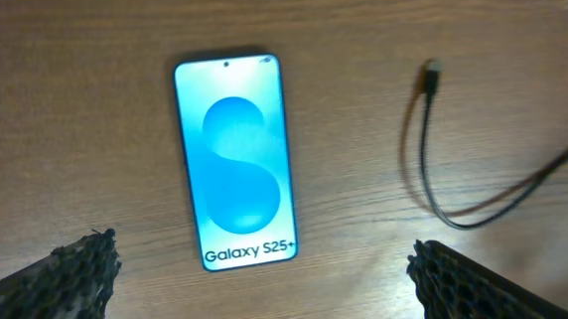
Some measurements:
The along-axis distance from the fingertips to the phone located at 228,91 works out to 6 inches.
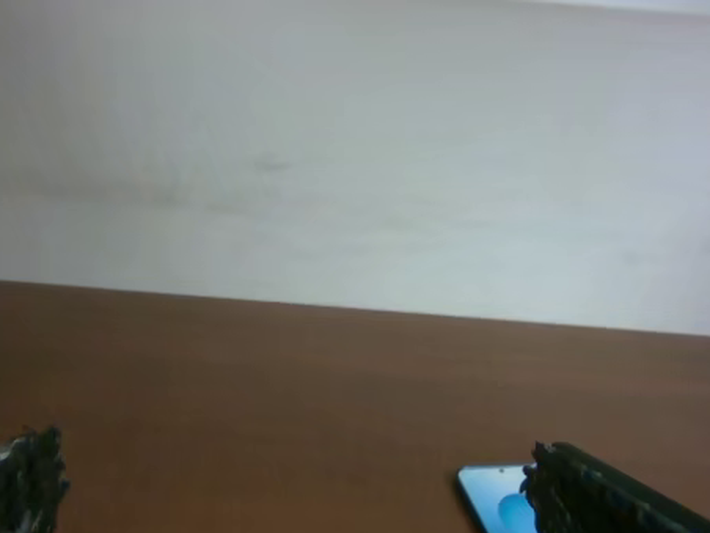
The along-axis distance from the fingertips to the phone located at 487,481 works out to 8 inches.
